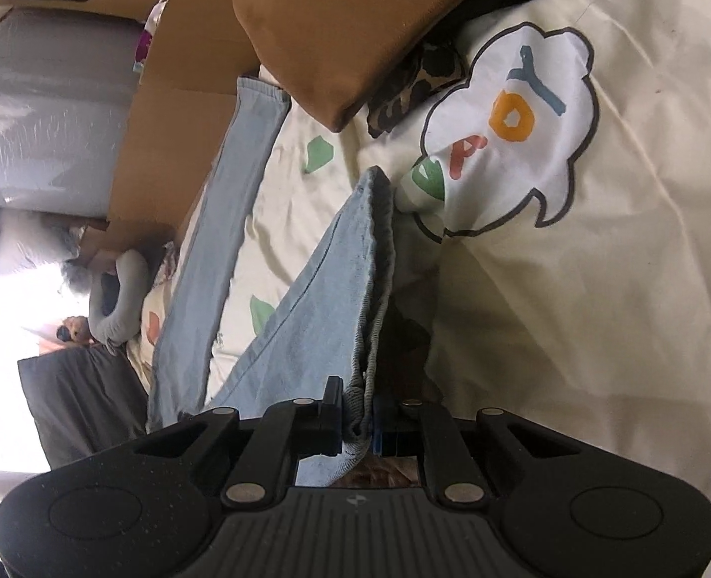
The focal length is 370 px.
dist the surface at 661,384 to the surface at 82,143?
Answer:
94.4 centimeters
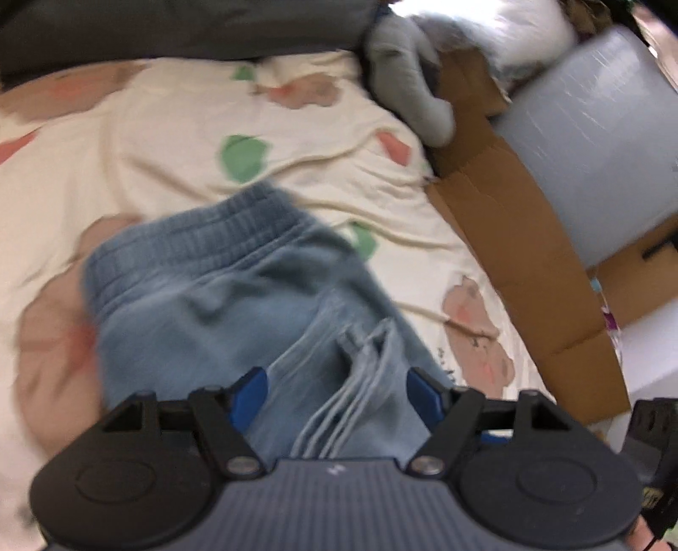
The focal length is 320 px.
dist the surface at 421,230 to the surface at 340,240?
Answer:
26.6 centimeters
